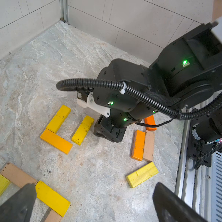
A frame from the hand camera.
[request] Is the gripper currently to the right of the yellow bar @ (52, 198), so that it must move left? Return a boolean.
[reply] True
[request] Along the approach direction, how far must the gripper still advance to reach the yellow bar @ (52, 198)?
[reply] 0.111 metres along the approach axis.
